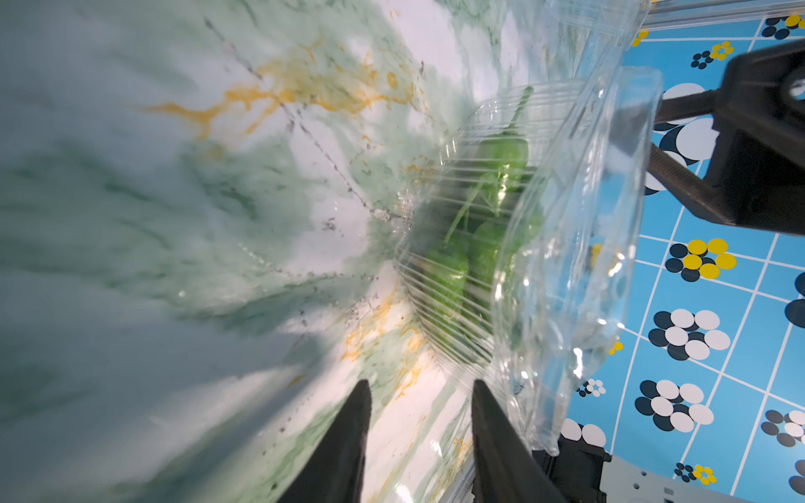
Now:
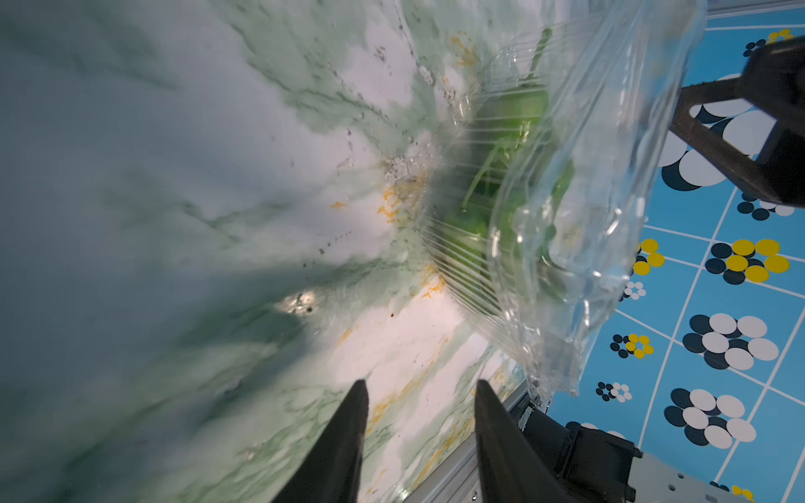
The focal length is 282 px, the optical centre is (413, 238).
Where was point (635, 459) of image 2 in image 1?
[605, 464]
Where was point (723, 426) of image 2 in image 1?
[686, 412]
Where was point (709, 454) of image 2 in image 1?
[675, 438]
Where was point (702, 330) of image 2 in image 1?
[664, 325]
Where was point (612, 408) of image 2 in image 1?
[589, 403]
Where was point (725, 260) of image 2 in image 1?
[682, 260]
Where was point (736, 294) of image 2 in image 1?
[692, 291]
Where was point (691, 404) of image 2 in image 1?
[657, 394]
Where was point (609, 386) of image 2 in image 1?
[585, 383]
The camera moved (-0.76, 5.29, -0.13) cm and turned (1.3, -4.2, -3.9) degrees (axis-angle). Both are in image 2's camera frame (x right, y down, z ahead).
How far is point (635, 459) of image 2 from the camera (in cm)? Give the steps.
Same point in image 1: (605, 464)
Lens distortion: small, but non-square pixels can throw off triangulation
Depth by eye ≈ 34.4 cm
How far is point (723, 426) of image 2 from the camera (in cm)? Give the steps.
Same point in image 1: (686, 412)
Lens distortion: small, but non-square pixels can throw off triangulation
Depth by eye ≈ 52.5 cm
